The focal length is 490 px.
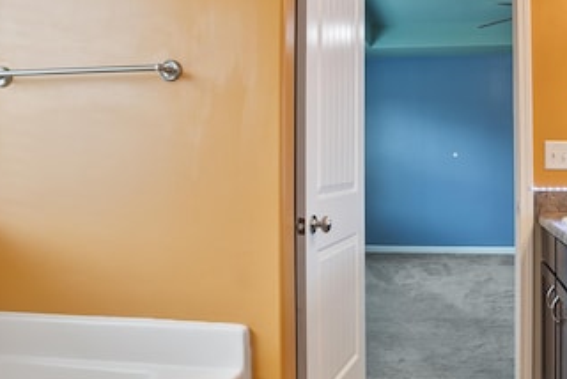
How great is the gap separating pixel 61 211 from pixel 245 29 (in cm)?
81

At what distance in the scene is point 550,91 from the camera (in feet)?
6.58

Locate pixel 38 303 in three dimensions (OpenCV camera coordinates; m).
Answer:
(-0.73, 0.35, 1.73)

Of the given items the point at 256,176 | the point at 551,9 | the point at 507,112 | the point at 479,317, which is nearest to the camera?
the point at 256,176

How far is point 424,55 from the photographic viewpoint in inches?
232

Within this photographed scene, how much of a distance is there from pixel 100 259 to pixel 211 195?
1.36 feet

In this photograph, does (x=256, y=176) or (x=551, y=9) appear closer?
(x=256, y=176)

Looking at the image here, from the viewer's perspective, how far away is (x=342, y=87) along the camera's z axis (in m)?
1.92

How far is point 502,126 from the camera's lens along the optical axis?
5.56 meters

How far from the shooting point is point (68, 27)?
1683 millimetres

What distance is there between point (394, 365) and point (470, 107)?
4014mm

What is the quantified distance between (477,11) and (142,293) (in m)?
4.33

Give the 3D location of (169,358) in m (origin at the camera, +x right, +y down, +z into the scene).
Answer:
(-0.31, 0.49, 1.54)

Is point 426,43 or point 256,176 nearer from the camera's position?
point 256,176

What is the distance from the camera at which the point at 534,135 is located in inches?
79.8

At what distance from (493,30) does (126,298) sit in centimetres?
496

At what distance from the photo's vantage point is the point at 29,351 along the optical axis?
1.69 m

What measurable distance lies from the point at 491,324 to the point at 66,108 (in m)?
2.93

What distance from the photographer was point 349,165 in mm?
1987

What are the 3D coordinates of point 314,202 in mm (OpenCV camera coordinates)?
(117, 43, 1665)

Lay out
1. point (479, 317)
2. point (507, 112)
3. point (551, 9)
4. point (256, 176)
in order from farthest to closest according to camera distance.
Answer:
point (507, 112) → point (479, 317) → point (551, 9) → point (256, 176)

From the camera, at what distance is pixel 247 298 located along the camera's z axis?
1.51m
